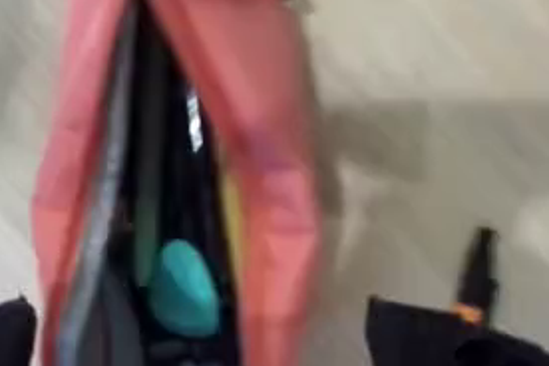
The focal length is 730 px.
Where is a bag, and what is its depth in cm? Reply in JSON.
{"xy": [176, 211], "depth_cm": 29.1}
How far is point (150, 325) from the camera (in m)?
0.301
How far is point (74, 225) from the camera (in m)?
0.256
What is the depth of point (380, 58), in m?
0.302
